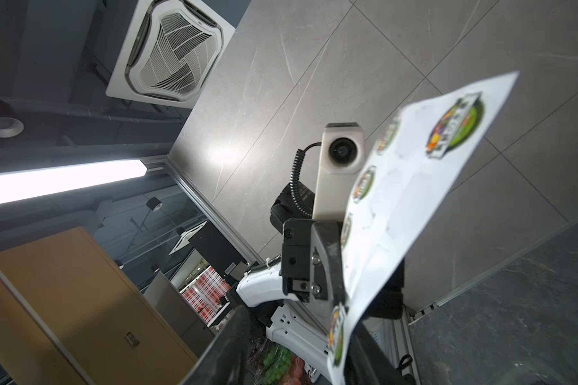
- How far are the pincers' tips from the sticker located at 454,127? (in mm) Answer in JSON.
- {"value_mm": 88}
